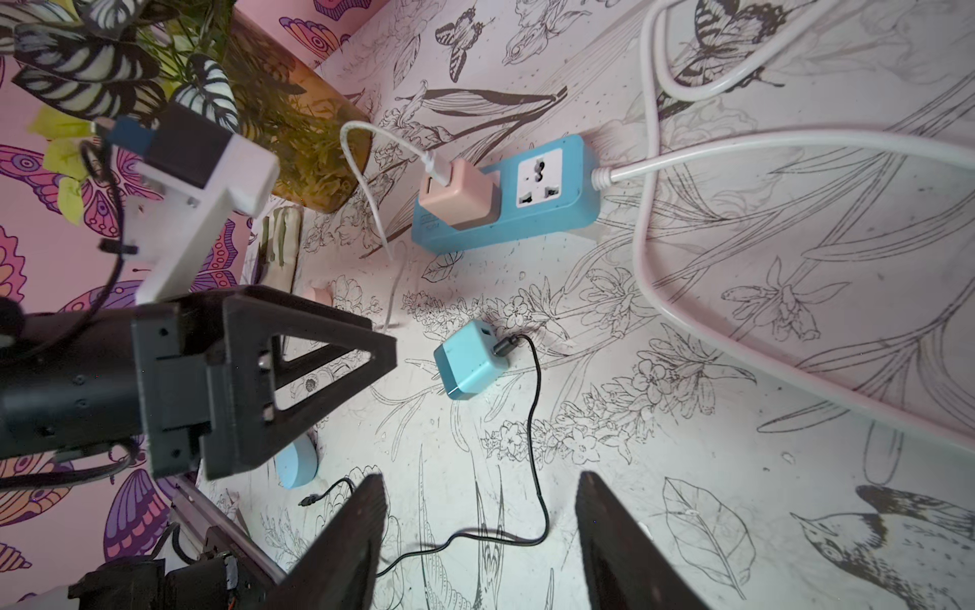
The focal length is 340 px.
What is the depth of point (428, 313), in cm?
32.0
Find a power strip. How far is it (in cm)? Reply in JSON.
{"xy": [550, 197], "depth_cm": 22.7}
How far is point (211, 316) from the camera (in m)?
0.157
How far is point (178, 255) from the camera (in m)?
0.152
